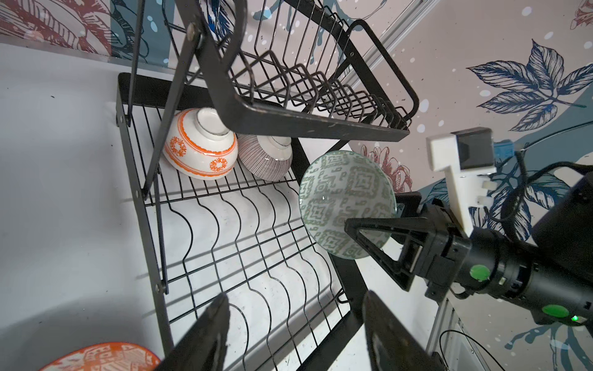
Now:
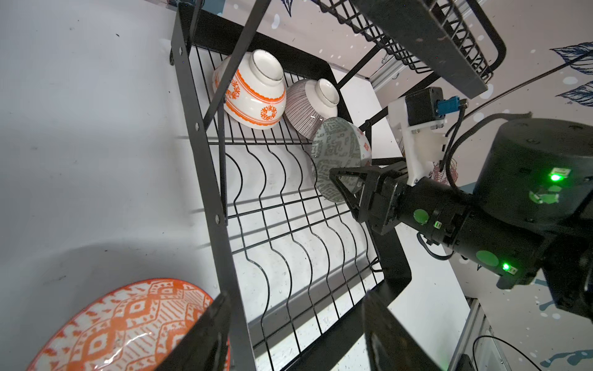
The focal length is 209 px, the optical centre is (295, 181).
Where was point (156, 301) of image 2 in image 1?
[96, 367]
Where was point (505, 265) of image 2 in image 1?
moved
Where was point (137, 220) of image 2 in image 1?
[77, 283]
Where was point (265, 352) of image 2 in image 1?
out of view
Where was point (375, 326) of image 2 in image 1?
on the gripper
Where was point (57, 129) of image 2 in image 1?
out of view
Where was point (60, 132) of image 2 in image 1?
out of view
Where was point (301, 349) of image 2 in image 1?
out of view
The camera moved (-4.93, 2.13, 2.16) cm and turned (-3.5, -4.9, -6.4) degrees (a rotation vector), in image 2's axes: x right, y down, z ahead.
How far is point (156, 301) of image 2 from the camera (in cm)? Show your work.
Same point in image 1: (96, 367)
Lens distortion: small, but non-square pixels can throw off triangulation
Depth by eye ≈ 17.8 cm
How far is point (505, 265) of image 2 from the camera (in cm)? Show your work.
Same point in image 1: it moved, so can't triangulate
Depth by eye ≈ 17.4 cm
